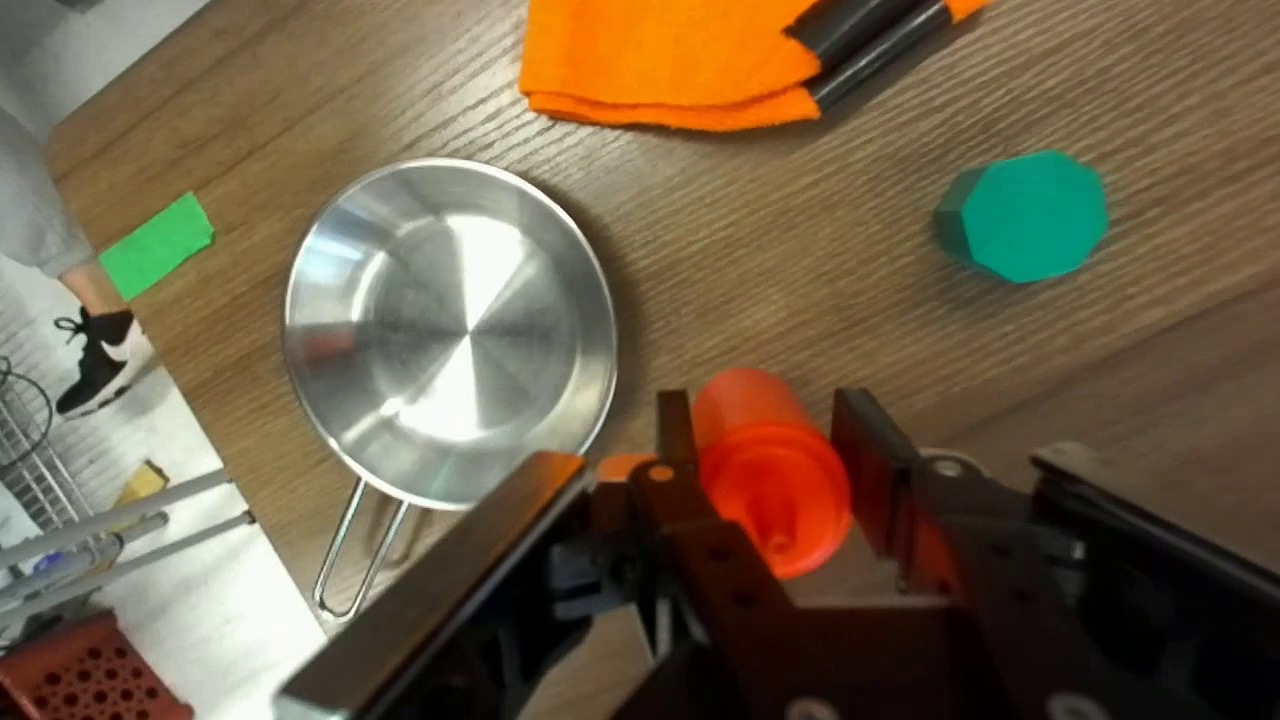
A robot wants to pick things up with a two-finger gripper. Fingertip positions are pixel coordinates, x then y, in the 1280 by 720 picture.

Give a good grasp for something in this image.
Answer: [[994, 304], [1016, 125]]

